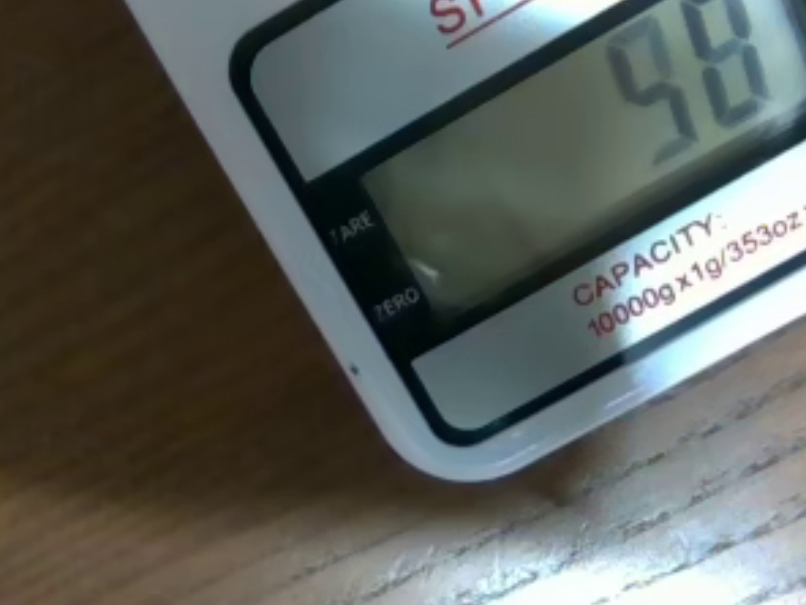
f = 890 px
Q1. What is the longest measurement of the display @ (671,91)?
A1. I'd put the display @ (671,91) at 2.1 in.

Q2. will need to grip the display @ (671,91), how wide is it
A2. 0.8 in, roughly.

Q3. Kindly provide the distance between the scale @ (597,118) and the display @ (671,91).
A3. I'd say 0.4 in.

